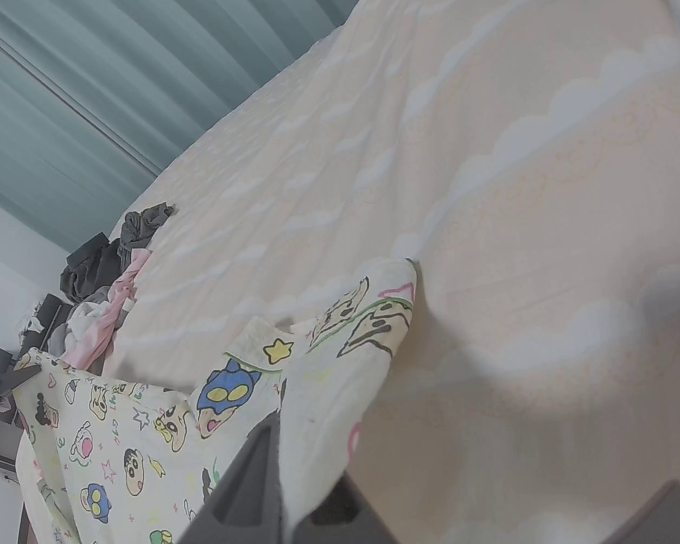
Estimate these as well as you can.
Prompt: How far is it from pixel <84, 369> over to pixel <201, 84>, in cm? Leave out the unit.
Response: 127.4

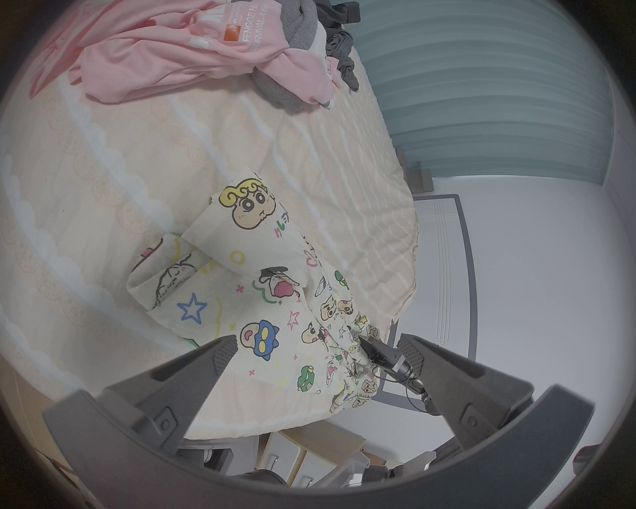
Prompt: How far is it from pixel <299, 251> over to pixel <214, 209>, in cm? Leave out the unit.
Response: 8.6

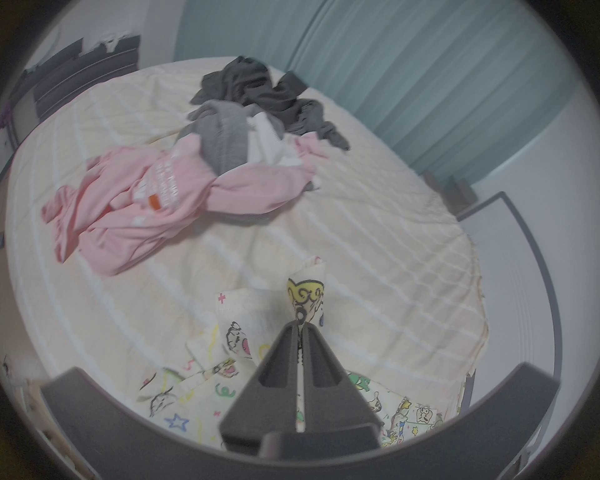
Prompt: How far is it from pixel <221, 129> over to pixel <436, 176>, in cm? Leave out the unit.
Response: 165.6

